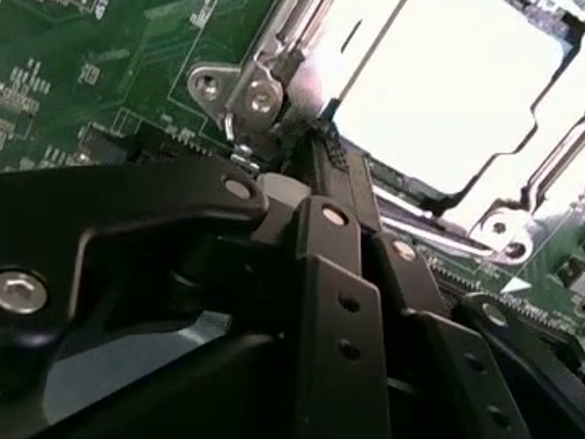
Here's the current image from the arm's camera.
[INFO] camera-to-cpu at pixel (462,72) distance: 147 mm
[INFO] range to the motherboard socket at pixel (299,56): 146 mm
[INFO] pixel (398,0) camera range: 139 mm
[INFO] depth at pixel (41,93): 155 mm
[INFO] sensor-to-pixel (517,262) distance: 181 mm
